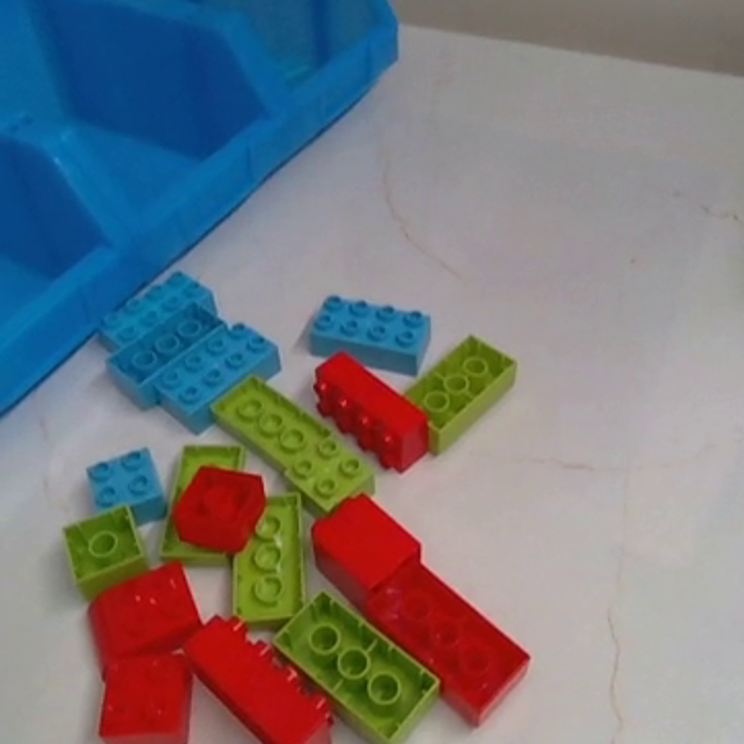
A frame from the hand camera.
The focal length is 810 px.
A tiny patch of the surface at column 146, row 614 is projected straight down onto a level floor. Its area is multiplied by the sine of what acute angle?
~88°
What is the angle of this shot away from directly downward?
~42°
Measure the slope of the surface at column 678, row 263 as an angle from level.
~0°
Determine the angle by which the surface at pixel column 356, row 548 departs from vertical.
~89°
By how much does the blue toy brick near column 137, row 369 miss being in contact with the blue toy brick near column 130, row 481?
~4.0 cm
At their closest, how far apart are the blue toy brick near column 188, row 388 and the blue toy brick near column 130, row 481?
~2.6 cm
